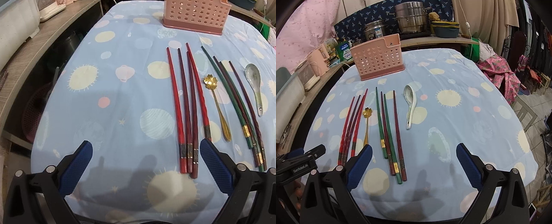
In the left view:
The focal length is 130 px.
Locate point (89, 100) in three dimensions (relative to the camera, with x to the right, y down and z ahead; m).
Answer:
(-0.080, -0.018, 0.207)

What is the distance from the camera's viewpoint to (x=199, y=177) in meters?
0.14

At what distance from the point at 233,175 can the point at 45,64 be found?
2.555 feet

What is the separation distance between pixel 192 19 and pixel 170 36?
86 mm

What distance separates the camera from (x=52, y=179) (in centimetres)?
6.0

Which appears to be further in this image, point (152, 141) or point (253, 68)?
point (253, 68)

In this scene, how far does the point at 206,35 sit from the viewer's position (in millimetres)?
276

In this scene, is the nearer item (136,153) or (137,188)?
(137,188)

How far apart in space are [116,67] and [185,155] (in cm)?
18.9

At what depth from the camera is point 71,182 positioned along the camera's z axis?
0.07 m

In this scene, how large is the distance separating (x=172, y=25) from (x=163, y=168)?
0.33m

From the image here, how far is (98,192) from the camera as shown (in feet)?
0.48

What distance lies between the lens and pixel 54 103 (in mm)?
211

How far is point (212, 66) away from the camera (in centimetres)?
22.6

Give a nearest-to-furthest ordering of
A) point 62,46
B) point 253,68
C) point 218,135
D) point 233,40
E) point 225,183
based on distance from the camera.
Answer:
point 225,183, point 218,135, point 253,68, point 233,40, point 62,46

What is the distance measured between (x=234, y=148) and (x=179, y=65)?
0.18 meters

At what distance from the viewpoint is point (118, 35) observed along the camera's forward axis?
28.5 cm

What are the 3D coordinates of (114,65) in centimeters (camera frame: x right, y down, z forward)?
(-4.6, -8.9, 23.9)

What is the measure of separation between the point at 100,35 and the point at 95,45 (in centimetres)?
4.4

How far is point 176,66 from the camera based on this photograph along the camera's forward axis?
22.9cm

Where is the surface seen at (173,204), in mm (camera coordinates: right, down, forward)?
(41, 116, 131)

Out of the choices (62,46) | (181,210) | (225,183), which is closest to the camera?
(225,183)

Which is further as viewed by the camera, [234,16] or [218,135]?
[234,16]
